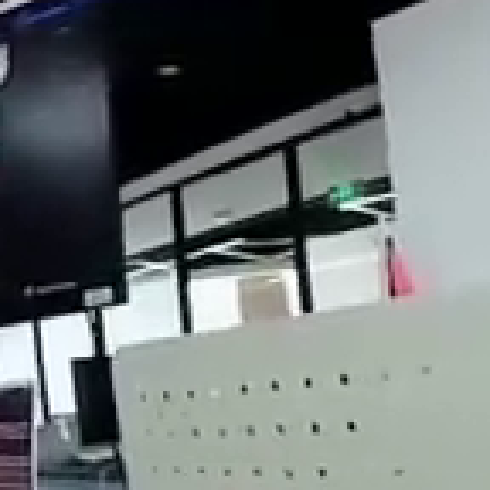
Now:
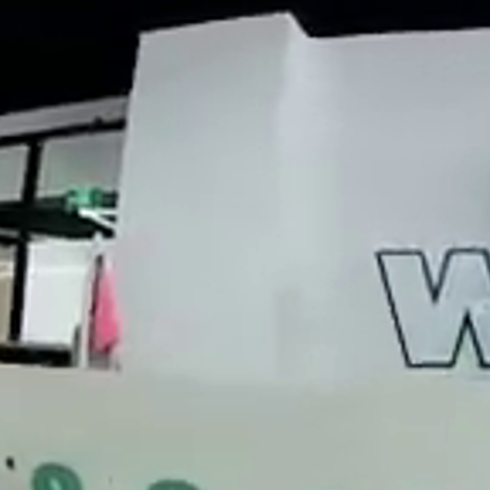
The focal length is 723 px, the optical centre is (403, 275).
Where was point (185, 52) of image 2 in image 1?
[419, 30]
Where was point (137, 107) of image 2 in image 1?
[388, 91]
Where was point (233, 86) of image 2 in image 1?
[475, 52]
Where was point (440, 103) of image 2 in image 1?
out of view
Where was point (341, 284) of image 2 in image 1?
out of view
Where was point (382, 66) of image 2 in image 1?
out of view
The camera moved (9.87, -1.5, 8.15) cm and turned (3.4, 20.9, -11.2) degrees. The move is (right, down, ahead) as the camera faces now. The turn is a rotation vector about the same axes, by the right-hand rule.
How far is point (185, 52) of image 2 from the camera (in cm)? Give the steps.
In image 1: (419, 30)
Lens distortion: too large to triangulate
Estimated depth ~ 291.2 cm
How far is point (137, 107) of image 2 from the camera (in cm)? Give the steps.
In image 1: (388, 91)
Lens distortion: too large to triangulate
Estimated depth ~ 290.3 cm
